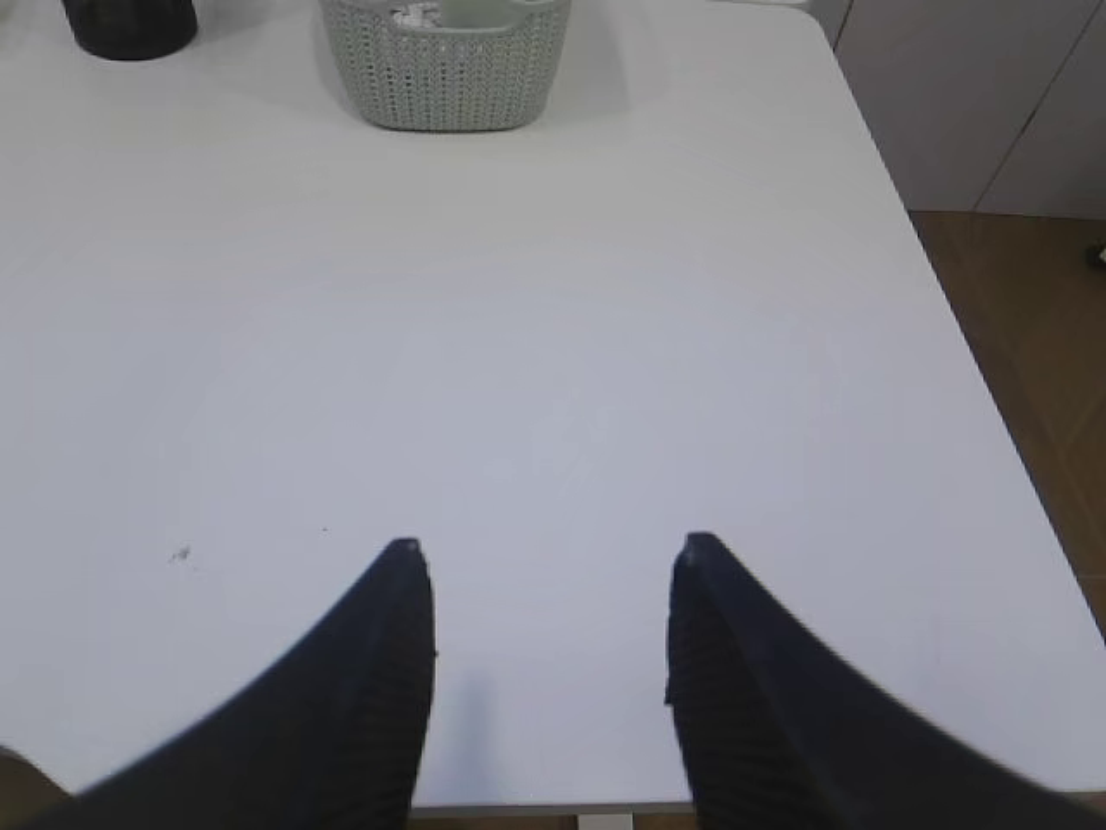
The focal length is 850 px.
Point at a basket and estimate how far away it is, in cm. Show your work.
Location: (446, 70)
Edge pixels: (336, 66), (557, 66)
Apparent span = 557 - 336 = 221 px
Real span ≈ 13.4 cm
Distance from the camera = focal length * real span / apparent span = 850 * 13.4 / 221 = 51.5 cm
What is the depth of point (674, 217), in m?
0.52
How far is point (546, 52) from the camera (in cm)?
51.3
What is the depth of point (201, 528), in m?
0.36
